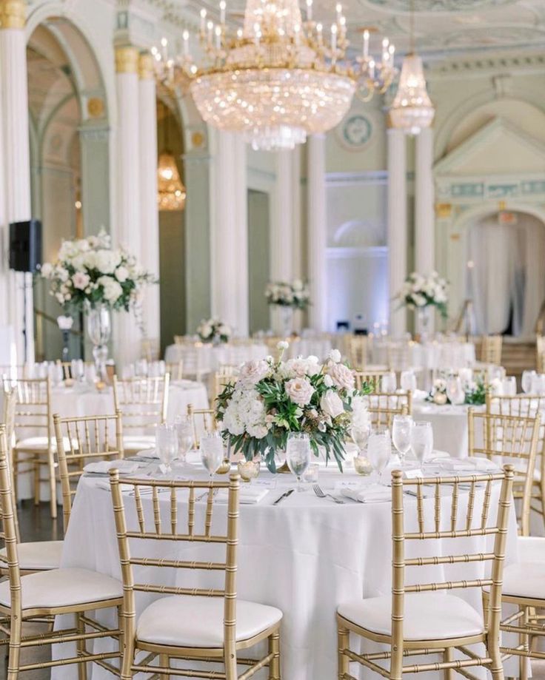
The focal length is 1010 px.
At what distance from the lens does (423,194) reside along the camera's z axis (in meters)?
17.9

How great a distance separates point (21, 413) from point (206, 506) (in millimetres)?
4331

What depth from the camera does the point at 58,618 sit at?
384cm

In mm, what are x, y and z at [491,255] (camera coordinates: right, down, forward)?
(4157, -1604, 19141)

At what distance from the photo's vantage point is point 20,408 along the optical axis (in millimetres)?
7859

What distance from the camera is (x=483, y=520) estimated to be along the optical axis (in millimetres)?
3262

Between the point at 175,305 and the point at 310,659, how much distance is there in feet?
45.2

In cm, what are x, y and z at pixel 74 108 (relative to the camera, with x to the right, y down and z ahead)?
(-323, -378, 1642)

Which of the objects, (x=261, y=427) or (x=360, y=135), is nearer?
(x=261, y=427)

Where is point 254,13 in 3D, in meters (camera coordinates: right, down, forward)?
(-0.15, -2.65, 8.17)

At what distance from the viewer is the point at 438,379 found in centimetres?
758

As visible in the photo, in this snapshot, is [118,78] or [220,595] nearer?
[220,595]

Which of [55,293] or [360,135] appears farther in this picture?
[360,135]

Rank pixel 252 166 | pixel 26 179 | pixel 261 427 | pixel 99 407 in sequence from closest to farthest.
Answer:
pixel 261 427 < pixel 99 407 < pixel 26 179 < pixel 252 166

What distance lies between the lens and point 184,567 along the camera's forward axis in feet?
10.5

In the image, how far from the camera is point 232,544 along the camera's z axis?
314 centimetres

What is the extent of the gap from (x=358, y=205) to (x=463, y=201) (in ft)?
6.25

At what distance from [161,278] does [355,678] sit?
14.2 m

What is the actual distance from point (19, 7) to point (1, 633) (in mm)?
7244

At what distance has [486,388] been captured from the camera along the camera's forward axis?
6848 millimetres

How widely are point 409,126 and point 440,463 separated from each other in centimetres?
882

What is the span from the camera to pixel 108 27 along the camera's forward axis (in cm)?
1222

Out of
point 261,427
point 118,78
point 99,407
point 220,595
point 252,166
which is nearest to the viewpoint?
point 220,595
